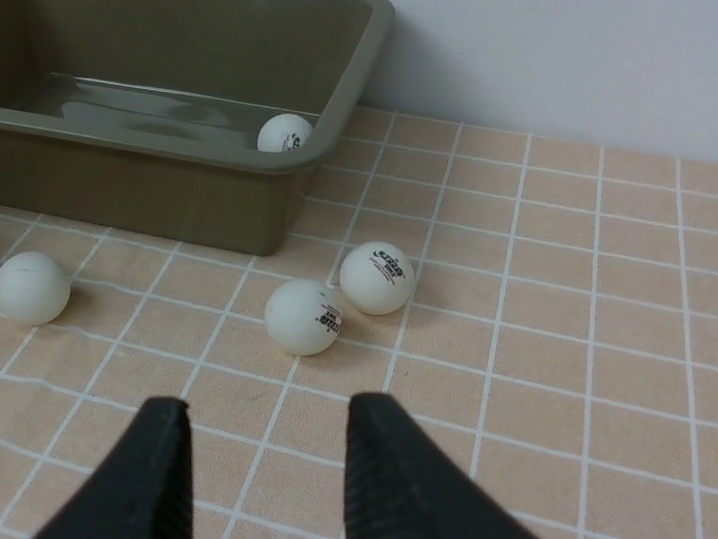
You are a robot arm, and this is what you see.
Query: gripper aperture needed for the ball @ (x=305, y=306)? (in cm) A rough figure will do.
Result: Approx. 4 centimetres
